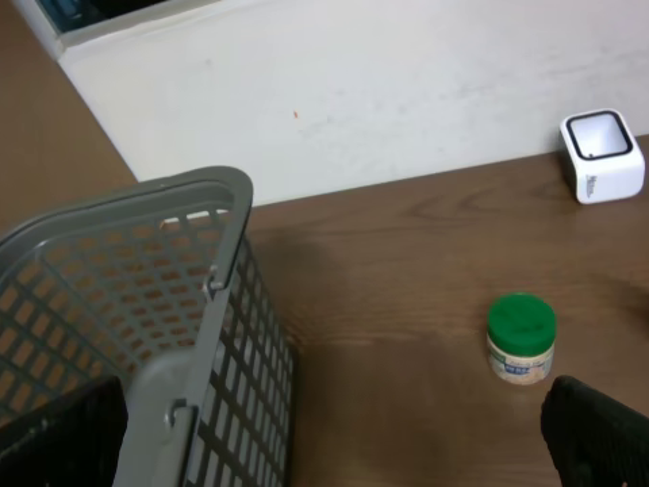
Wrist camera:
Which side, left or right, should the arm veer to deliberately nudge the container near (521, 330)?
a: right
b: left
a
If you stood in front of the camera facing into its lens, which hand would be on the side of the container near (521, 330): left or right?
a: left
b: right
a
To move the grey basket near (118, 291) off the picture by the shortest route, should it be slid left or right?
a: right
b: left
b
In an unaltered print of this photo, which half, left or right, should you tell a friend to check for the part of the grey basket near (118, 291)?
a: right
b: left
b
